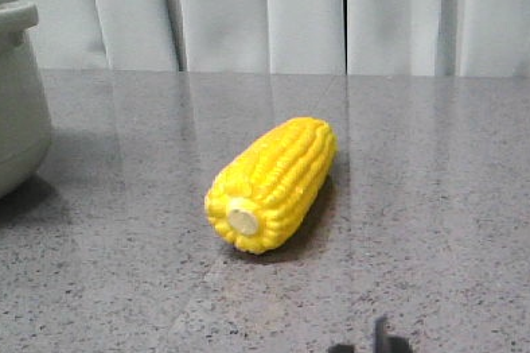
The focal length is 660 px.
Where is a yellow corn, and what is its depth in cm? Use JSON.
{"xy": [258, 200], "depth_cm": 33.7}
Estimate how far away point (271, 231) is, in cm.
34.1
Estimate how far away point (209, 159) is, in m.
0.504
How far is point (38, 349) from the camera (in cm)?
28.4
